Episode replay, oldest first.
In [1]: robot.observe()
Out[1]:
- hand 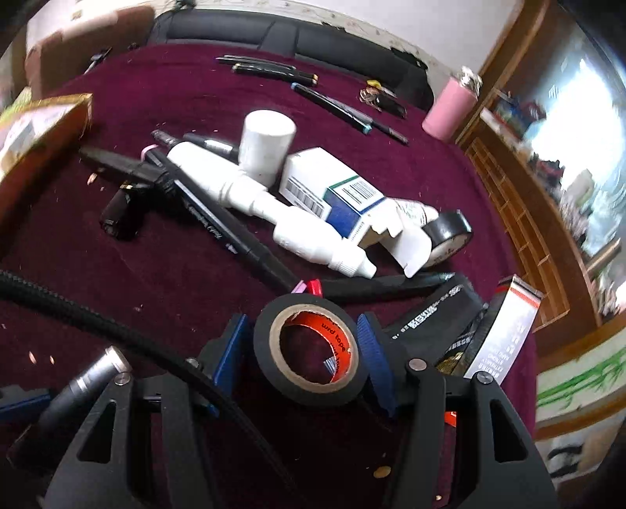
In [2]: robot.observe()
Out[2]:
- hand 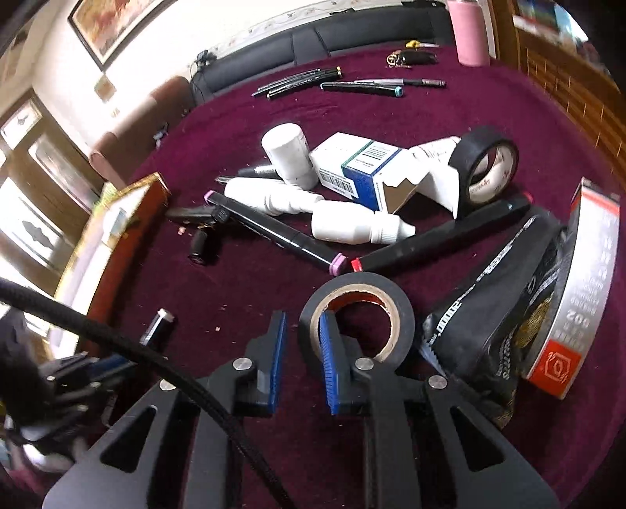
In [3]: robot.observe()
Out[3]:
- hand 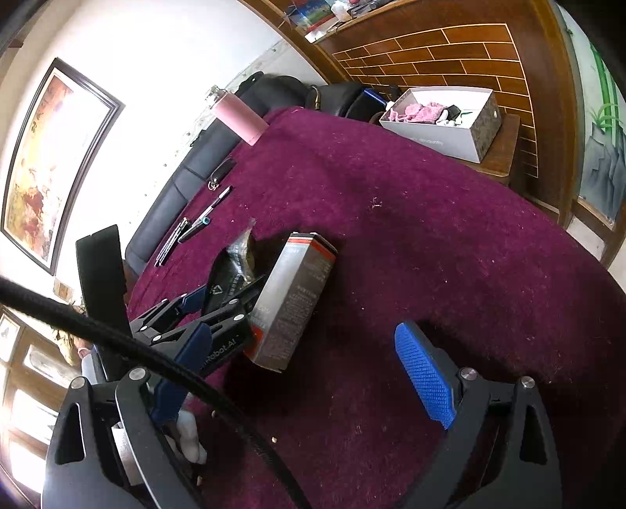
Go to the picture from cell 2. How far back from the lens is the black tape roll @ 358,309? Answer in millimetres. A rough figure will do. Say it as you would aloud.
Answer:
one hundred thirty-three millimetres
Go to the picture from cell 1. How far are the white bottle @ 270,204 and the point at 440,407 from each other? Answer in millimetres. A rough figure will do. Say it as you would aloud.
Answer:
one hundred thirty-four millimetres
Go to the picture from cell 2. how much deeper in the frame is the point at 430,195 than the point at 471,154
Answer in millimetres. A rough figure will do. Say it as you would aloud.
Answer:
forty millimetres
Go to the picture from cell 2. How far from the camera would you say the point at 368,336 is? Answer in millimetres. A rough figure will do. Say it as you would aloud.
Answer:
one hundred twenty-three millimetres
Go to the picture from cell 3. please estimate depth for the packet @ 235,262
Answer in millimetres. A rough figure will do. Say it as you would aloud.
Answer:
two hundred six millimetres
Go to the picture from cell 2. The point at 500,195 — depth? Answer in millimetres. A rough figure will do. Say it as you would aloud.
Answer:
one hundred twenty-eight millimetres
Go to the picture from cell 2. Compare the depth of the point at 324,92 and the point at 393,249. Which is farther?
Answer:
the point at 324,92
